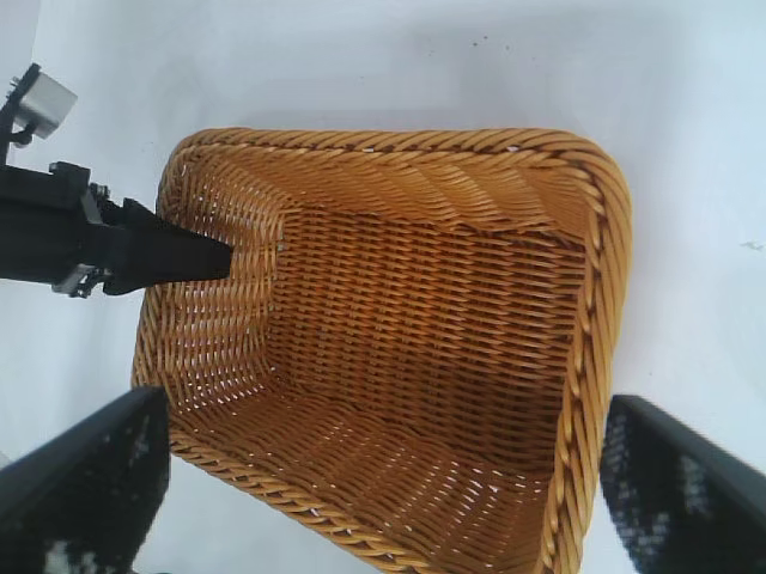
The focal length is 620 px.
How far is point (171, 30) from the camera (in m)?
0.49
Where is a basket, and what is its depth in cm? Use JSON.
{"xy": [391, 373], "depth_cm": 35.6}
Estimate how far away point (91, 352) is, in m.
0.53
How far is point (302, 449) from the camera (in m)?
0.34
